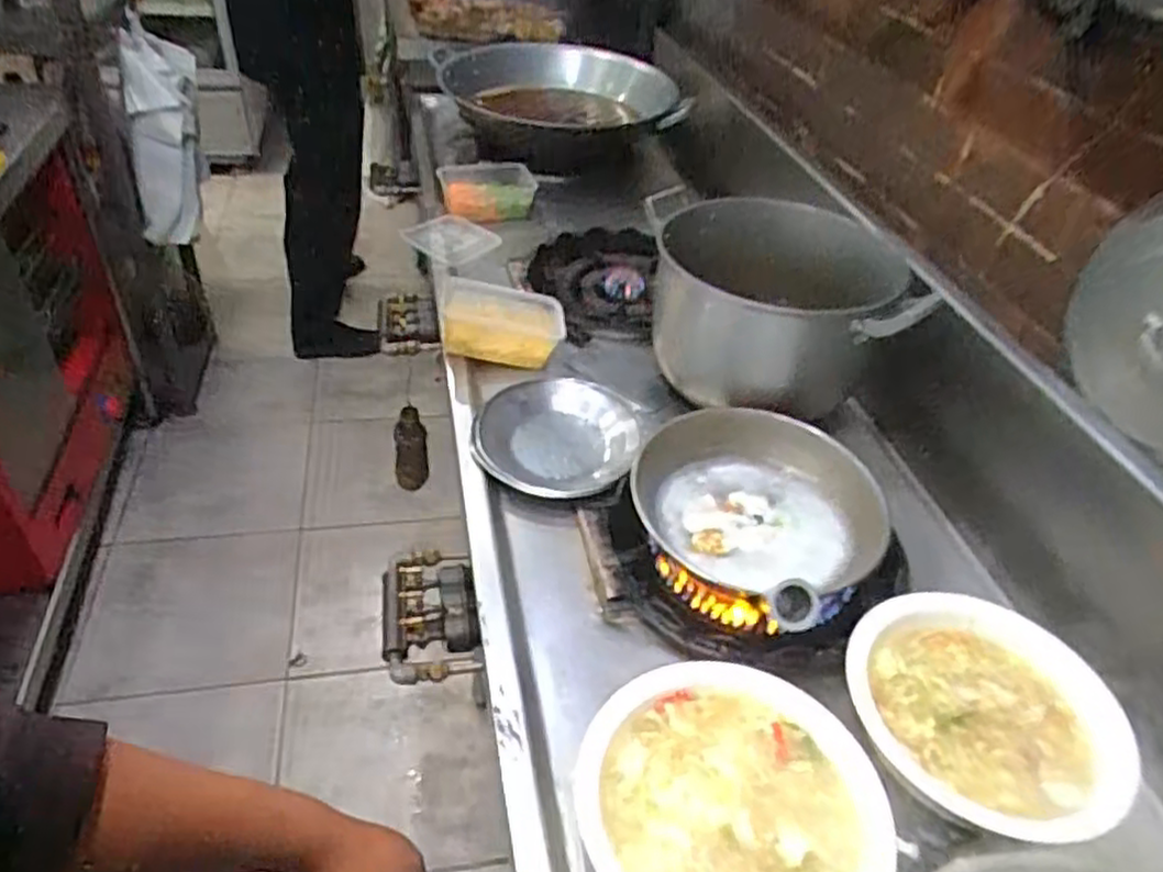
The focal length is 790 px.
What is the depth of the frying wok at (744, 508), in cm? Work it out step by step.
Edges: (638, 519), (890, 519)
Physical size ≈ 28.4 cm
Size in the image = 890 - 638 = 252 px
Distance from the camera = focal length × physical size / size in the image = 790 × 28.4 / 252 = 89.0 cm
